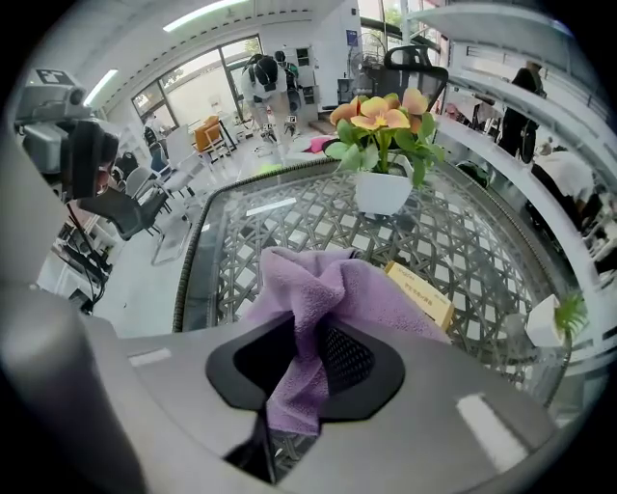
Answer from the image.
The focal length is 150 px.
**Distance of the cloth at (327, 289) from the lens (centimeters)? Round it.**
10 cm from the camera.

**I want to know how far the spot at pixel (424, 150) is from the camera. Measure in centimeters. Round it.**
Somewhere near 11 cm.

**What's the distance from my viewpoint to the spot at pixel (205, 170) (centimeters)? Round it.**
About 218 cm.

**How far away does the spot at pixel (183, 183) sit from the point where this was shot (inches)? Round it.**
46 in, roughly.

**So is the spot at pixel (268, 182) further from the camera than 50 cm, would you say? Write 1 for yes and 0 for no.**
0

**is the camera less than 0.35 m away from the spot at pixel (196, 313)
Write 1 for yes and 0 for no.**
1

